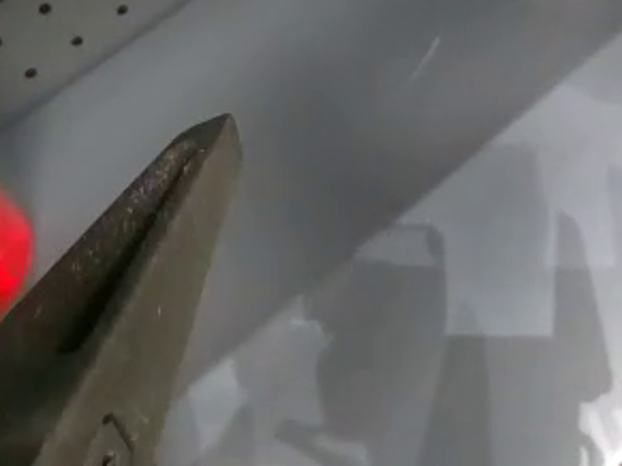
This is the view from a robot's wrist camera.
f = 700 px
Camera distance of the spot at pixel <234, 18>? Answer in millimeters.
approx. 318 millimeters
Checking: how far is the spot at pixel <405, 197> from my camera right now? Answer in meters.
approx. 0.272 meters
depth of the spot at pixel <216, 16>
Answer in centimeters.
approx. 32.0 centimeters
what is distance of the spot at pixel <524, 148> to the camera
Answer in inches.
approx. 10.6 inches
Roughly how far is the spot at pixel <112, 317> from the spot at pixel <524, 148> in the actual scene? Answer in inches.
approx. 8.4 inches
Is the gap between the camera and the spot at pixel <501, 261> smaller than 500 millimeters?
yes
